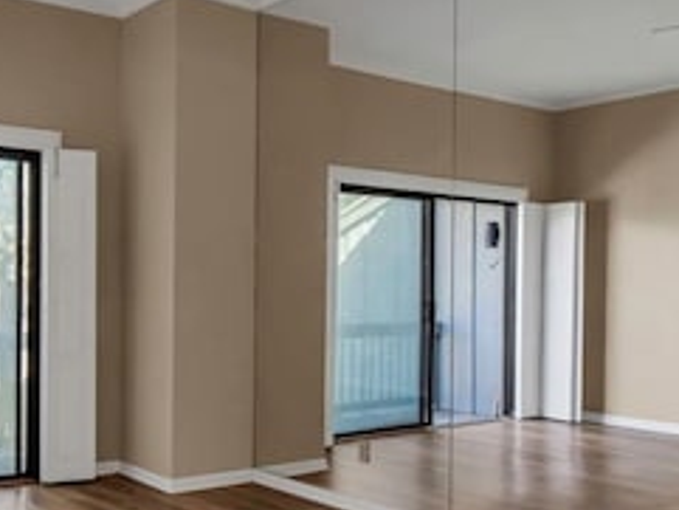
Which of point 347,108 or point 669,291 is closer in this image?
point 669,291

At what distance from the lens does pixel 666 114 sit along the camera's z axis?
151 inches

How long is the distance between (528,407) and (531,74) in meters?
1.67

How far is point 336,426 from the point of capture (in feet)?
16.0

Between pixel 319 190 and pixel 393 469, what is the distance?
1.69 meters

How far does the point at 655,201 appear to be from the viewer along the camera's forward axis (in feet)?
12.7

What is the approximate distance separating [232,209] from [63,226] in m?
1.05

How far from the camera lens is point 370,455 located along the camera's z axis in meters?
4.74

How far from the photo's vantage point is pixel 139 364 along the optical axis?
497 cm

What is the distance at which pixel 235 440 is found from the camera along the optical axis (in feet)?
16.4

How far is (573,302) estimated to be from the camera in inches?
168

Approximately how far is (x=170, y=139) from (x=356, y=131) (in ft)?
3.58

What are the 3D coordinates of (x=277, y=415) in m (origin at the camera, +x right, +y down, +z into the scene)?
(-0.41, 1.01, 5.07)

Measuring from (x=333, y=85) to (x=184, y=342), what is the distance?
1.77 metres

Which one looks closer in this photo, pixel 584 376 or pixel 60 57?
pixel 584 376

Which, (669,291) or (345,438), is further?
(345,438)

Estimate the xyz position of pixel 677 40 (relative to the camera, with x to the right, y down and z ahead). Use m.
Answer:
(1.32, -0.86, 3.77)

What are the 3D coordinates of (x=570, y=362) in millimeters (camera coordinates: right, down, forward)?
(1084, 538, 4316)

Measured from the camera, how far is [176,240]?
4757mm

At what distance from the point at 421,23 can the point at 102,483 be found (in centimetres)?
323

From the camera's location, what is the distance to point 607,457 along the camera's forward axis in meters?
4.02
